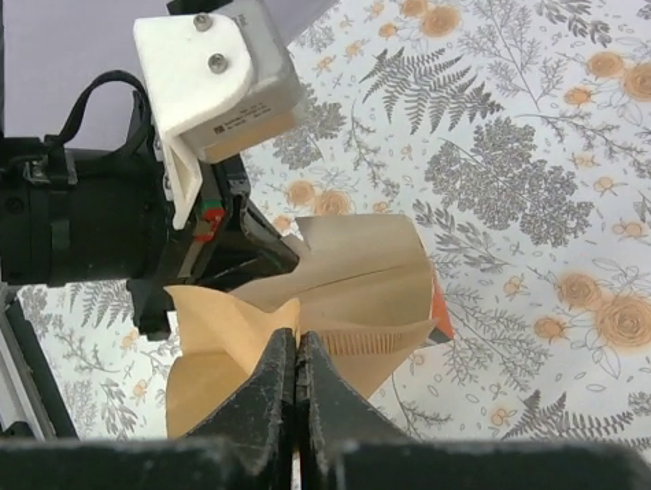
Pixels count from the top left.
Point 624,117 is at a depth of 485 mm.
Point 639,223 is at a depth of 445 mm.
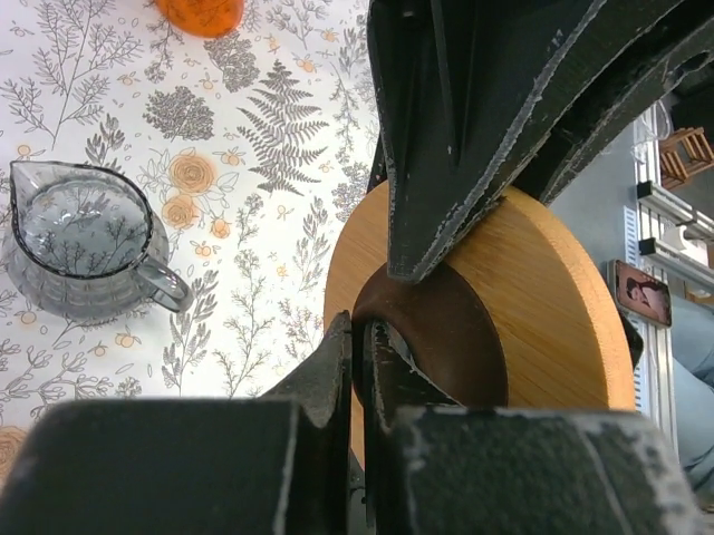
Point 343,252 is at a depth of 167 mm.
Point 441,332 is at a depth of 119 mm.
